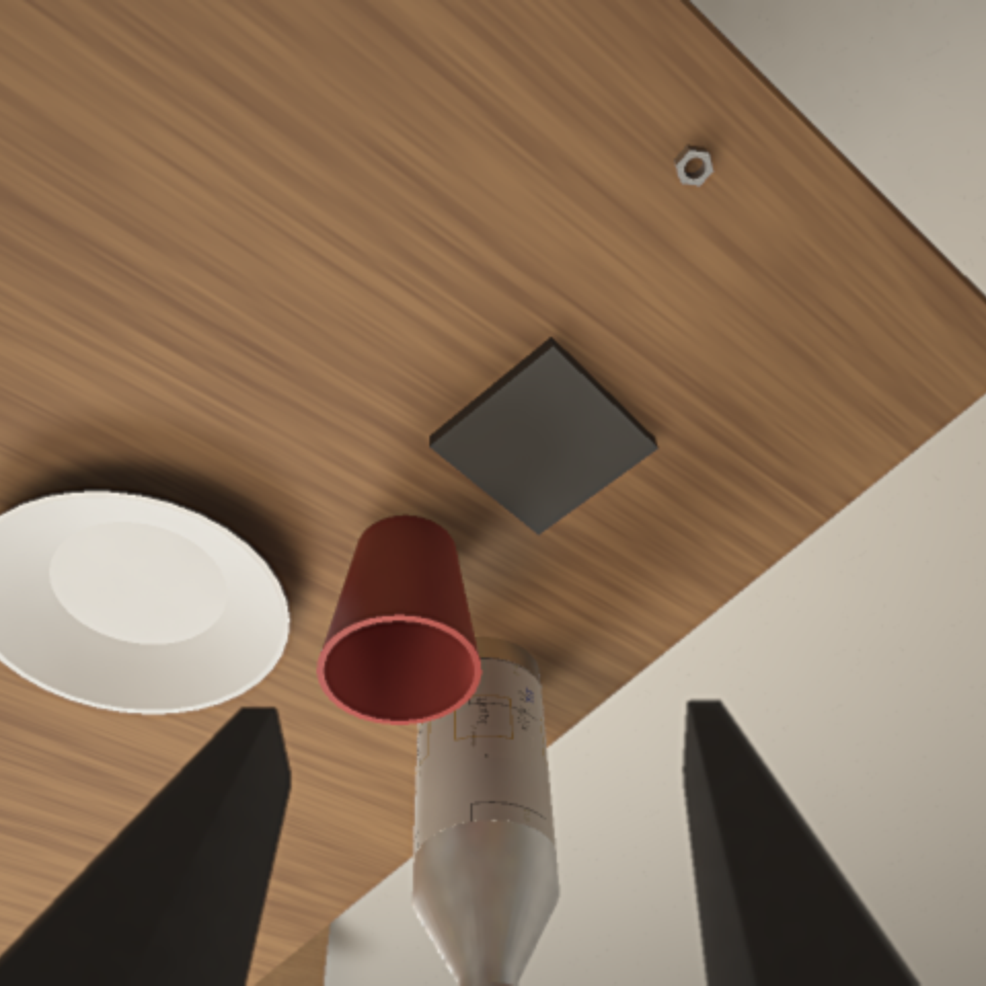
1. How far from the camera would you say the bottle at (487, 824) is?
A: 226.6 cm
B: 76.1 cm
C: 44.1 cm
D: 131.3 cm
C: 44.1 cm
2. The tile at (543, 438) is how far from the camera?
A: 89.0 cm
B: 44.2 cm
C: 179.2 cm
D: 21.9 cm
B: 44.2 cm
3. The plate at (124, 602) or the cup at (401, 654) — which is the hand nearer to?
A: the cup
B: the plate
A: the cup
4. Does the nut at (701, 171) appear on the right-hand side relative to the gripper?
A: No
B: Yes
B: Yes
5. On which side, left or right, of the fingers is the spot at (680, 128)?
A: left
B: right
B: right
6. The gripper should point straight at the spot at (261, 11). How far must it move in each in-plane direction?
A: right: 9.3 cm, up: 5.8 cm
B: left: 9.3 cm, up: 5.8 cm
C: left: 9.3 cm, down: 5.8 cm
D: right: 9.3 cm, down: 5.8 cm
B: left: 9.3 cm, up: 5.8 cm
7. Q: lateral offset of the tile at (543, 438) from the end effector's fingertips.
right: 0.3 cm
8. Quick check: fingertips to the nut at (701, 171), along the approach axis, how far?
A: 63.6 cm
B: 30.6 cm
C: 91.7 cm
D: 44.1 cm
B: 30.6 cm
